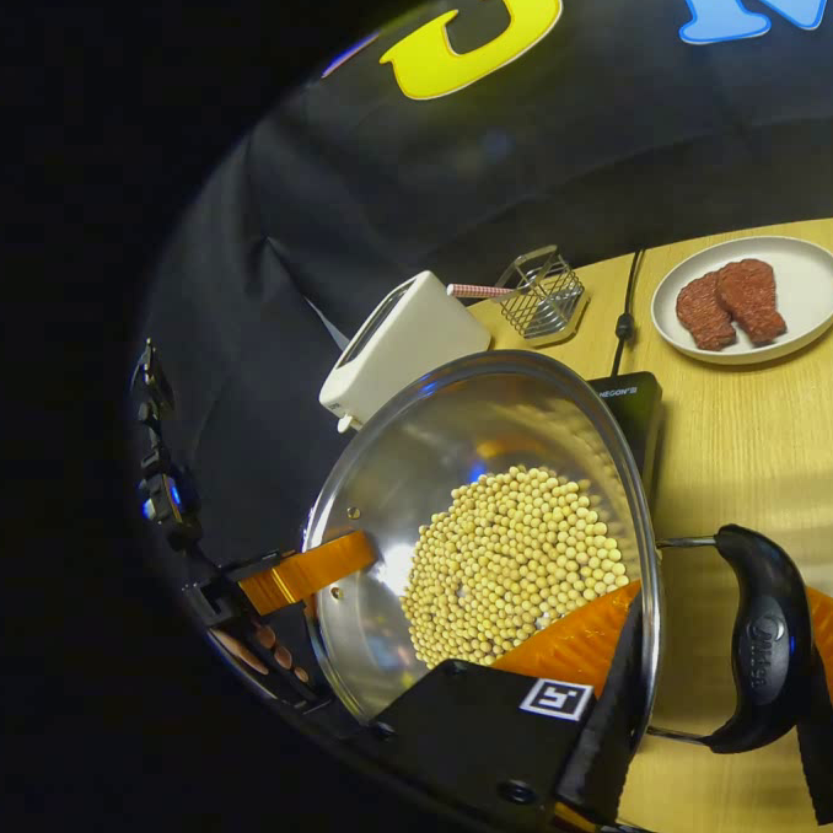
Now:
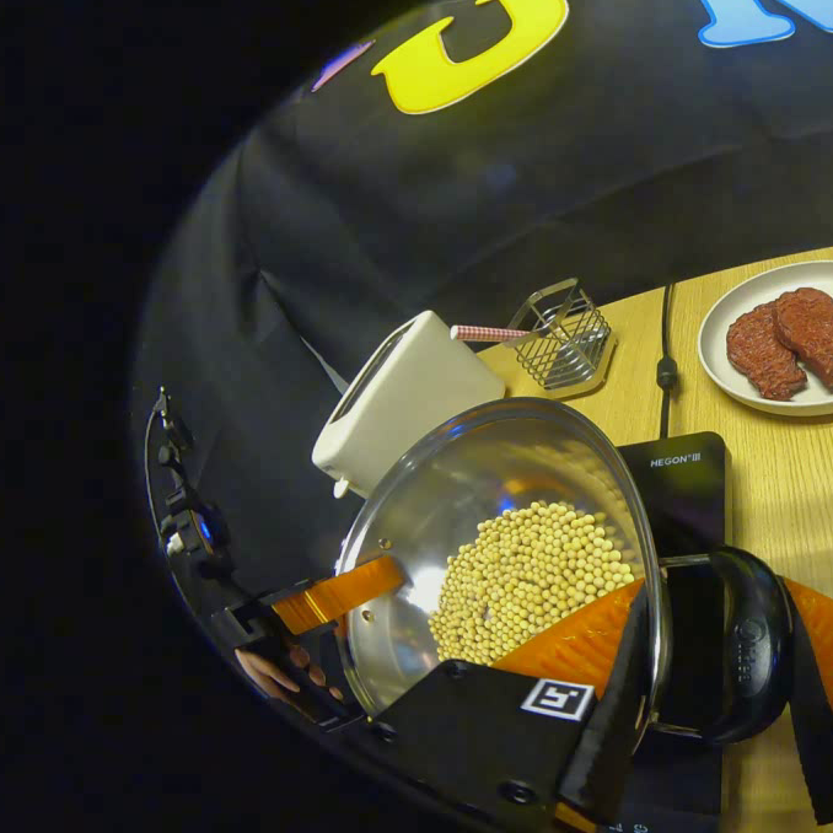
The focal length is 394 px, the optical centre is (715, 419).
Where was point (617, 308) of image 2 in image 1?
[590, 271]
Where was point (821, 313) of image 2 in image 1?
[758, 281]
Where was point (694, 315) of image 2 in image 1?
[654, 279]
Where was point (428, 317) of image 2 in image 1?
[426, 276]
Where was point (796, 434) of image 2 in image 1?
[722, 379]
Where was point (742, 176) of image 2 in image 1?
[709, 159]
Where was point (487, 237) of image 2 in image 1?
[480, 206]
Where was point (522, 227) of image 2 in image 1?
[512, 198]
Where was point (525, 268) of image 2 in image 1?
[513, 234]
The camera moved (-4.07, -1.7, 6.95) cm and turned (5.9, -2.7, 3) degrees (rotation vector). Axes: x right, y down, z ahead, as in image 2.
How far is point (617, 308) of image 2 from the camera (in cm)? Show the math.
Same point in image 1: (590, 271)
Lens distortion: too large to triangulate
Estimated depth ≈ 53.1 cm
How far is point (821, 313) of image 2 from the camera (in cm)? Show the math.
Same point in image 1: (758, 281)
Lens distortion: too large to triangulate
Estimated depth ≈ 34.5 cm
